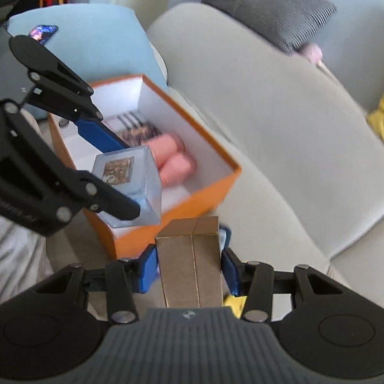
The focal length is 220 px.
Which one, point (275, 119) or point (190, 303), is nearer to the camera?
point (190, 303)

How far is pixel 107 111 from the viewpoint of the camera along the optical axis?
0.42 m

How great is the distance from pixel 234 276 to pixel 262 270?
1.6cm

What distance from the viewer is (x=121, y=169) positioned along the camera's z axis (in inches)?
6.17

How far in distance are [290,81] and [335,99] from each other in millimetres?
112

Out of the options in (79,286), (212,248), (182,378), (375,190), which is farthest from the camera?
(375,190)

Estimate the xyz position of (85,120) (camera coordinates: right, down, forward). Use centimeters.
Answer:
(-8.4, -5.7, 16.1)

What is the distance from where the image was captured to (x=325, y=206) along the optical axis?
452 mm

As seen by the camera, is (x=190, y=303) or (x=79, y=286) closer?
(x=79, y=286)

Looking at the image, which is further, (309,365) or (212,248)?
(212,248)

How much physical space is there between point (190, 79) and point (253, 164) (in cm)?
30.9

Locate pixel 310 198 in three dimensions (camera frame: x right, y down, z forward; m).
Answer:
(0.270, 0.013, 0.470)

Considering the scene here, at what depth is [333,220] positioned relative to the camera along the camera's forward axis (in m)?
0.44

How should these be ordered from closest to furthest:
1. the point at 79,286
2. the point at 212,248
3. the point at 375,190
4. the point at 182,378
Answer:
the point at 182,378 → the point at 79,286 → the point at 212,248 → the point at 375,190

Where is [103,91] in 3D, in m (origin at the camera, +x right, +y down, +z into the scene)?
(-0.169, -0.191, 0.382)

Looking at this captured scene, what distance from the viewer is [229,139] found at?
0.58 meters

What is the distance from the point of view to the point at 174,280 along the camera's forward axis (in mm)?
124

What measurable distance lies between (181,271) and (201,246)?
0.02 metres

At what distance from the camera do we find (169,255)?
0.12m

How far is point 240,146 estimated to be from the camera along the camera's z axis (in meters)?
0.56

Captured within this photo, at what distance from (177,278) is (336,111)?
471 millimetres

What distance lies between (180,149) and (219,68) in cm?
30.2

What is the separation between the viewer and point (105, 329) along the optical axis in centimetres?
5.0
